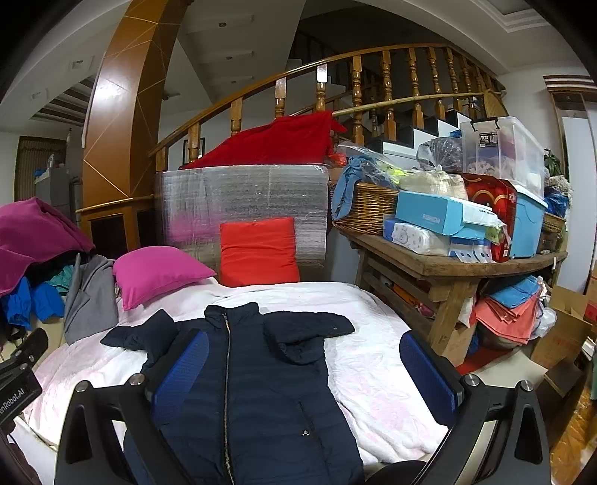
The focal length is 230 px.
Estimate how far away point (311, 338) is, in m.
0.602
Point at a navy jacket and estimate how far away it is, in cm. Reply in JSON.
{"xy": [260, 416], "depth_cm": 38.1}
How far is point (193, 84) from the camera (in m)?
2.637
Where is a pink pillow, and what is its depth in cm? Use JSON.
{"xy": [146, 273], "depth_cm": 71.7}
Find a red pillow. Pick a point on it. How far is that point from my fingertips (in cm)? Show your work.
Where the fingertips would meet: pixel (303, 326), depth ≈ 12.9 cm
Red pillow: pixel (258, 251), depth ≈ 117.5 cm
Ahead = object depth - fingertip depth = 117.5 - 12.9 = 104.6 cm
Right of the fingertips ≈ -22.8 cm
Down from the fingertips ≈ -9.6 cm
Straight-line distance = √(ahead² + right² + down²) = √(104.6² + (-22.8)² + (-9.6)²) = 107.5 cm
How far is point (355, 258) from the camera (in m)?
1.462
